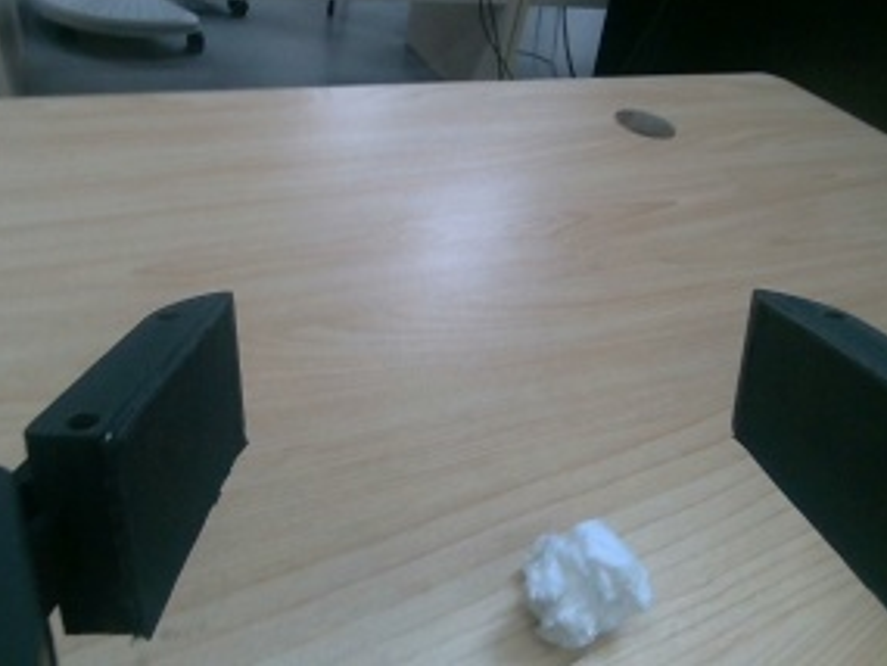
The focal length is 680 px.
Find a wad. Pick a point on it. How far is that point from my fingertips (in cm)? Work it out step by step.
Where the fingertips would meet: pixel (478, 337), depth ≈ 11.4 cm
Wad: pixel (586, 583), depth ≈ 19.8 cm
Forward = object depth - fingertip depth = 19.8 - 11.4 = 8.4 cm
Right of the fingertips ≈ 3.9 cm
Down from the fingertips ≈ 7.8 cm
Straight-line distance = sqrt(forward^2 + right^2 + down^2) = sqrt(8.4^2 + 3.9^2 + 7.8^2) = 12.1 cm
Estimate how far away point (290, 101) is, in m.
0.465
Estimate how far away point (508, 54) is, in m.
1.765
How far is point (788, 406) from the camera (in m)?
0.088
